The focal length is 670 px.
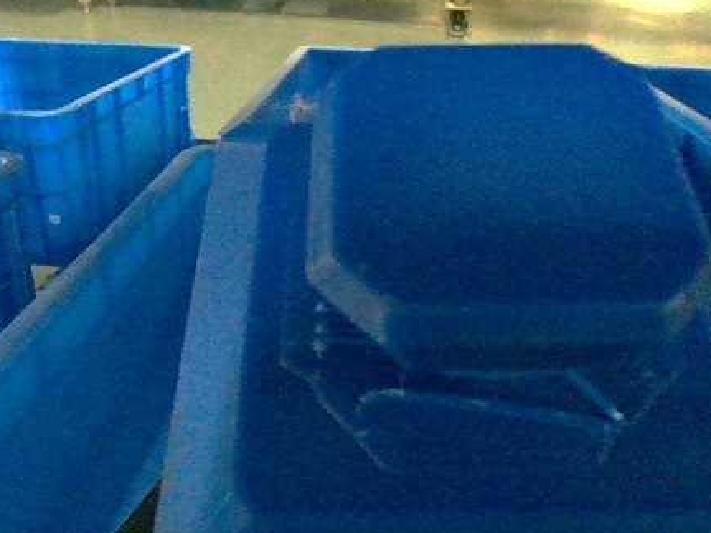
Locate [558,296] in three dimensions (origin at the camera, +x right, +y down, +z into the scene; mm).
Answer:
(18, 3, 58)

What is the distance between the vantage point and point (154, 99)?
853mm

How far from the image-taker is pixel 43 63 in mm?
997

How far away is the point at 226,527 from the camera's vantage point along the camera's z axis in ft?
0.208

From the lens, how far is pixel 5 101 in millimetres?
1009

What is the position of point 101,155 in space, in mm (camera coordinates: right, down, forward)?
(-266, -117, 703)

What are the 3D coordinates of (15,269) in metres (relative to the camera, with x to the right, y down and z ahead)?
(-0.259, 0.002, 0.513)

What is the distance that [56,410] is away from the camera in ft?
1.029

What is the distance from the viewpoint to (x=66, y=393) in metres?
0.322

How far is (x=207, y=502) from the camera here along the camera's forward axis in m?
0.066

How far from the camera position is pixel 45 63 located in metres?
0.997

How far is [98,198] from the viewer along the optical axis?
27.65 inches
